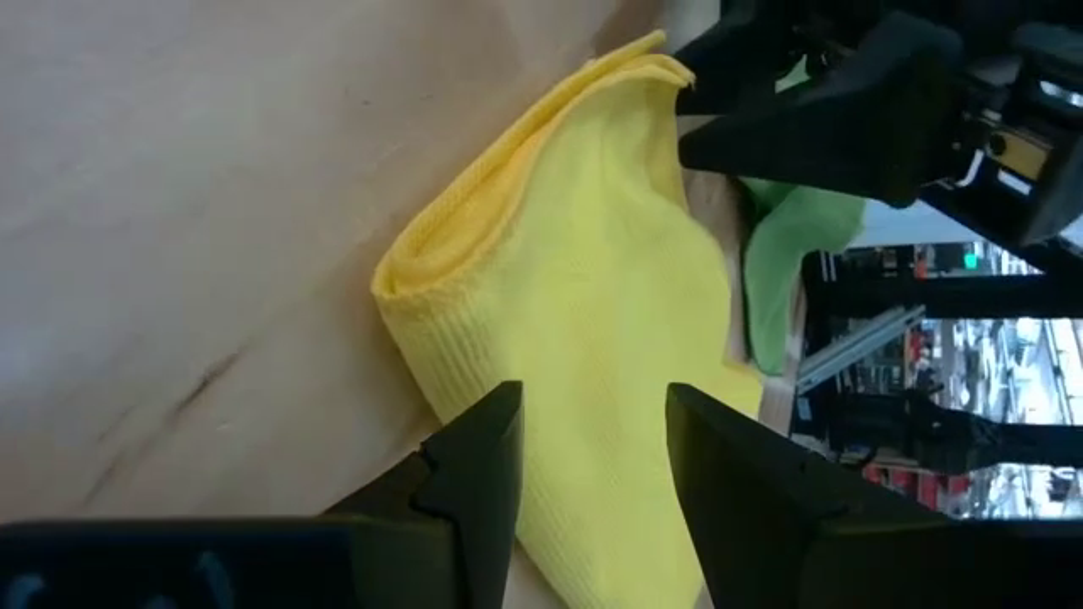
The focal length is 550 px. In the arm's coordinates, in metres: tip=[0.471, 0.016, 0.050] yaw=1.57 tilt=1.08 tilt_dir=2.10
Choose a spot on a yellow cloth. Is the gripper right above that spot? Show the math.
Yellow cloth: pixel (550, 286)
Going straight down, the gripper lands at: (446, 400)
Offset right in the picture ≈ 0.023 m
Offset up in the picture ≈ 0.029 m
Picture right, in the arm's axes = (cos(yaw), sin(yaw)) = (cos(1.57), sin(1.57)) = (0.001, 1.000)
Picture up, in the arm's axes = (-sin(yaw), cos(yaw)) = (-1.000, 0.001)
Move = offset right × picture right + offset up × picture up = 0.023 × (0.001, 1.000) + 0.029 × (-1.000, 0.001) = (-0.029, 0.023) m
New position = tip + move = (0.471, 0.016) + (-0.029, 0.023) = (0.442, 0.039) m
Distance to move = √((-0.029)² + 0.023²) = 0.037 m
Lined up (within 0.02 m)? 0.037 ≥ 0.02, so no
